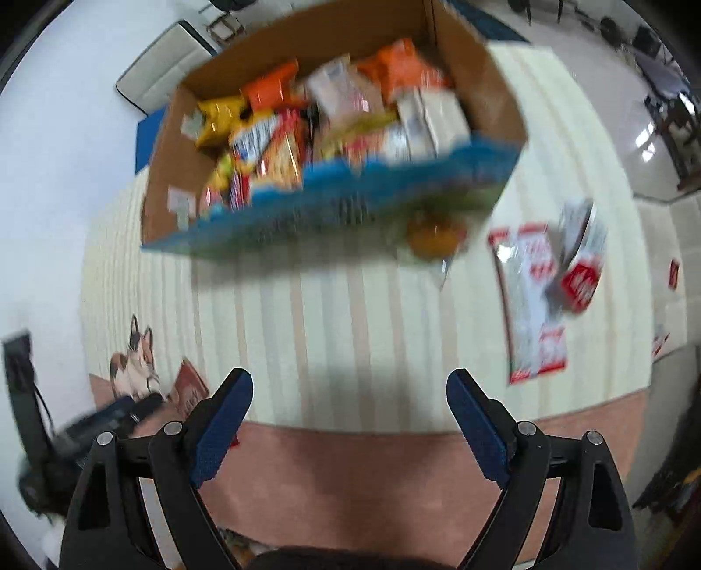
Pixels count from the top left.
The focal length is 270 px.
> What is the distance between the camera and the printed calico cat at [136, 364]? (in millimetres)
350 mm
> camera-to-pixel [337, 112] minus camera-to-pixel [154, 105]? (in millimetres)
-436 mm
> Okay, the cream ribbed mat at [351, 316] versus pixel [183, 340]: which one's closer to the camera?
the cream ribbed mat at [351, 316]
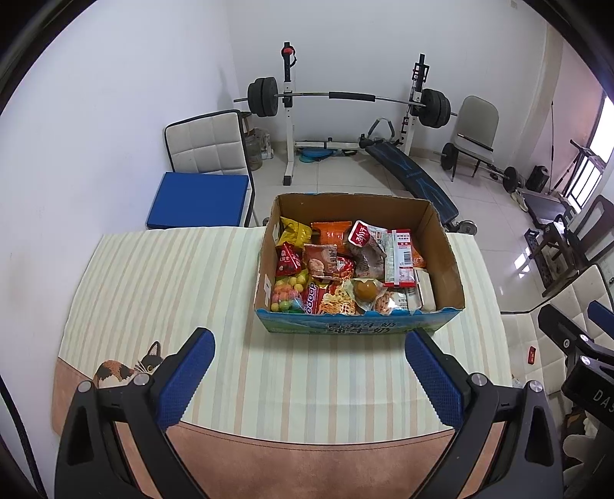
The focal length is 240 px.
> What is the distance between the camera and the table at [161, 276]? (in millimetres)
490 mm
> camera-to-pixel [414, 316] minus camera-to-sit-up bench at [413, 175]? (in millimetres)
-1234 mm
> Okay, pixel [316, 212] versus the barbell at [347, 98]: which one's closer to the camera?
pixel [316, 212]
